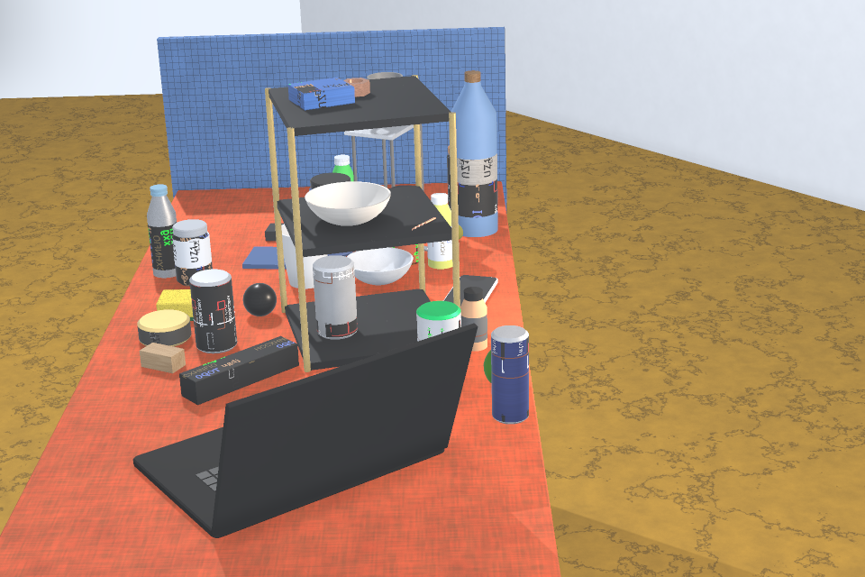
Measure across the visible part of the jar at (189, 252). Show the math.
True span ≈ 6.3 cm
Opposite edges: (174, 254), (210, 250)
Apparent span = √((210 − 174)² + (254 − 250)²) = 36 px
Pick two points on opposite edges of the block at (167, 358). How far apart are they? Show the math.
True span ≈ 7.2 cm
Opposite edges: (140, 353), (185, 362)
Apparent span = √((185 − 140)² + (362 − 353)²) = 46 px
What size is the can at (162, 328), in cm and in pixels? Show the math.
True span ≈ 8.4 cm
Opposite edges: (138, 331), (190, 325)
Apparent span = √((190 − 138)² + (331 − 325)²) = 52 px
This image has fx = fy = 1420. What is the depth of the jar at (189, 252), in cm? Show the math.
Depth = focal length × true span ÷ apparent span = 1420 × 6.3 ÷ 36 = 248.5 cm
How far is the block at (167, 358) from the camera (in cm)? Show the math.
Depth = focal length × true span ÷ apparent span = 1420 × 7.2 ÷ 46 = 222.3 cm
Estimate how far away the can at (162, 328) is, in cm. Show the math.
Depth = focal length × true span ÷ apparent span = 1420 × 8.4 ÷ 52 = 229.4 cm
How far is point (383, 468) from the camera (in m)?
1.886
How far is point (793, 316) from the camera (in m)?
4.238
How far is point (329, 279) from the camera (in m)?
2.234
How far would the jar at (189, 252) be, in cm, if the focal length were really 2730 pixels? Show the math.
Depth = focal length × true span ÷ apparent span = 2730 × 6.3 ÷ 36 = 477.8 cm
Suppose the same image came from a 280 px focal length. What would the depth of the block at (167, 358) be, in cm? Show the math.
Depth = focal length × true span ÷ apparent span = 280 × 7.2 ÷ 46 = 43.8 cm
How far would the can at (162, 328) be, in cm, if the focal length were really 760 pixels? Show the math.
Depth = focal length × true span ÷ apparent span = 760 × 8.4 ÷ 52 = 122.8 cm
